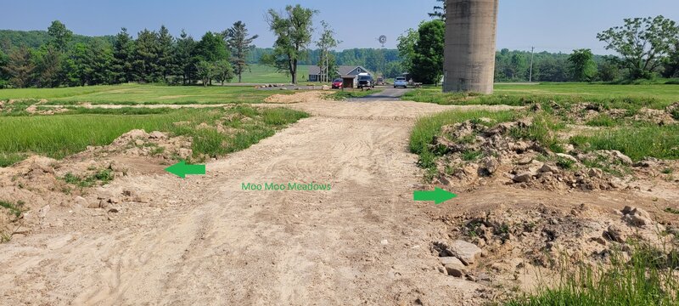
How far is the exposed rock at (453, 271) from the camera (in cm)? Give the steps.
Edge pixels: (444, 266), (465, 274)
Physical size ≈ 26.6 cm
Size in pixels = sqrt((465 - 444)^2 + (274 - 266)^2) = 22 px
Focal length ≈ 440 px
Depth = focal length * physical size / size in pixels = 440 * 26.6 / 22 = 532.0 cm
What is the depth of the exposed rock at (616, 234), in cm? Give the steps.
Edge pixels: (604, 232), (625, 240)
Physical size ≈ 29.4 cm
Size in pixels = sqrt((625 - 604)^2 + (240 - 232)^2) = 22 px
Depth = focal length * physical size / size in pixels = 440 * 29.4 / 22 = 588.0 cm
